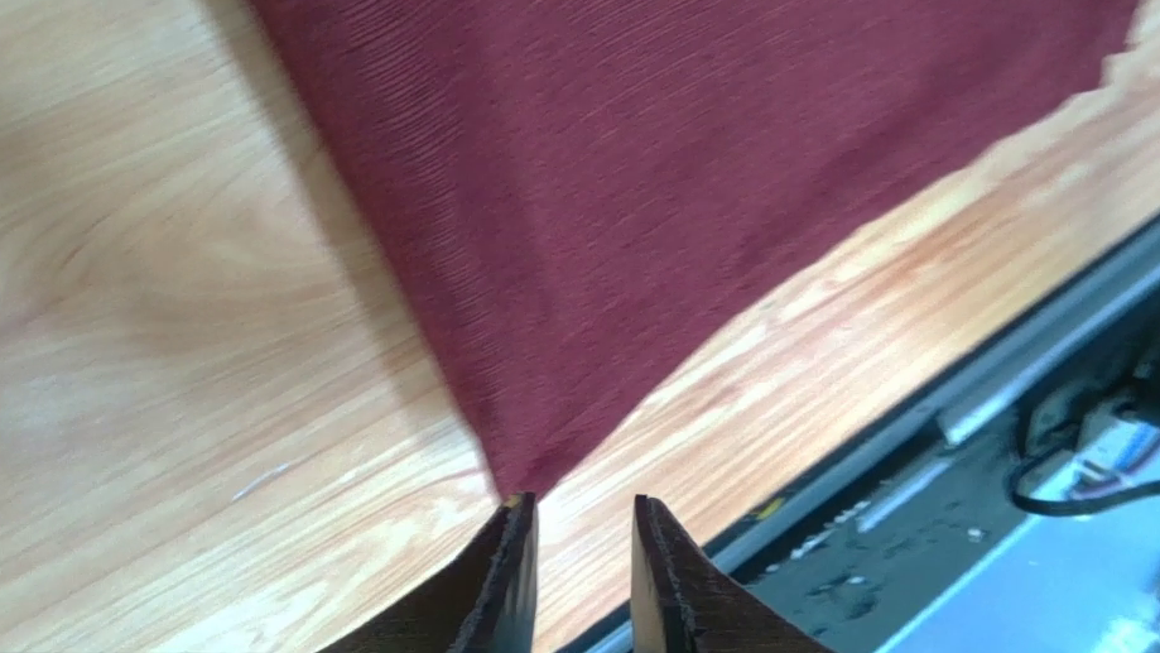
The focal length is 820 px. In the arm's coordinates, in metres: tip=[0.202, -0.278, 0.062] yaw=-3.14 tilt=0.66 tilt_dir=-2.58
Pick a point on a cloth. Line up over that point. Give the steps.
Cloth: pixel (624, 120)
Going straight down, the gripper lands at: (452, 385)
Gap right in the image ~ 0.046 m
Gap up in the image ~ 0.055 m
Image right, in the arm's axes = (cos(yaw), sin(yaw)) = (cos(-3.14), sin(-3.14)) = (-1.000, -0.002)
Image up, in the arm's axes = (-sin(yaw), cos(yaw)) = (0.002, -1.000)
Move = gap right * image right + gap up * image up = 0.046 * (-1.000, -0.002) + 0.055 * (0.002, -1.000) = (-0.046, -0.055) m
Goal = tip + move = (0.202, -0.278) + (-0.046, -0.055) = (0.156, -0.333) m
Length of the move = sqrt((-0.046)**2 + (-0.055)**2) = 0.072 m
Already lined up (within 0.02 m)? 0.072 >= 0.02, so no
